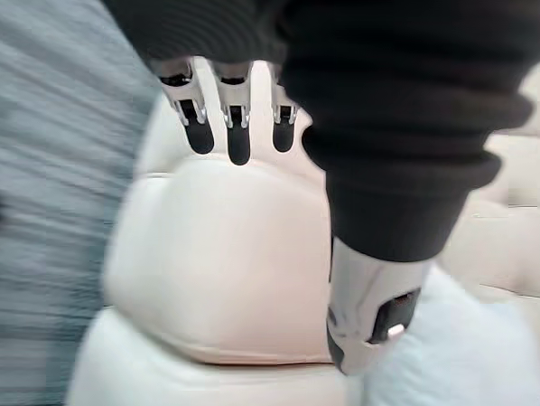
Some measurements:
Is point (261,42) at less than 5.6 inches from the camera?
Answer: Yes.
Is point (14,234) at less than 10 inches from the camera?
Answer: No.
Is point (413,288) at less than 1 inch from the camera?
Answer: No.
